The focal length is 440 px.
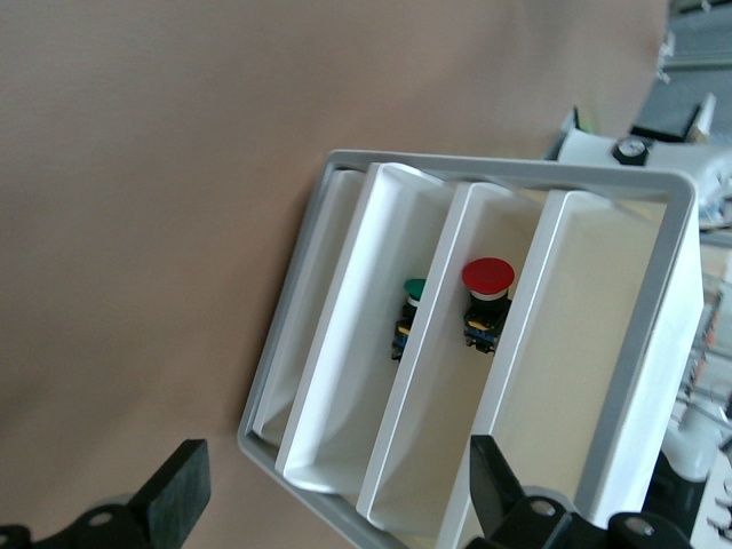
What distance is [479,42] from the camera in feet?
1.80

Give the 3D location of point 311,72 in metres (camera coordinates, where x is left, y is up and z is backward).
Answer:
(0.050, 0.177, -0.377)

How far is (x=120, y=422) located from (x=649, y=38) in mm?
1347

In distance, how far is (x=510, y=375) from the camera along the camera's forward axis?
26.7 cm

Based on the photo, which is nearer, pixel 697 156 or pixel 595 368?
pixel 595 368

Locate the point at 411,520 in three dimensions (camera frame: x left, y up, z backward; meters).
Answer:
(-0.029, -0.170, -0.309)

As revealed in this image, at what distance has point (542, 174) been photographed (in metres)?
0.28

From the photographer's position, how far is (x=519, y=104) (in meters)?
0.67

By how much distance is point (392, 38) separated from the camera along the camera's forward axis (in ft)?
1.44

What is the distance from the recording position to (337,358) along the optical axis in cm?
35.6

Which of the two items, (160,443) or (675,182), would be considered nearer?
(675,182)

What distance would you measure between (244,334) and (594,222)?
289 millimetres

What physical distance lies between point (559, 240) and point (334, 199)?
0.20m

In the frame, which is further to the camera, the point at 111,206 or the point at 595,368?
the point at 111,206

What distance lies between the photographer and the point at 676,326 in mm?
286

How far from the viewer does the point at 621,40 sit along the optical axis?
935 mm

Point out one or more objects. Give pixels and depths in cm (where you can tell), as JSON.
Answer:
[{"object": "lowest drawer", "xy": [326, 286]}, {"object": "red-capped button", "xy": [487, 286], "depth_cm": 32.5}, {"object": "green-capped button", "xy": [408, 316]}]

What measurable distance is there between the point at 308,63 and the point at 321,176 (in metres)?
0.09
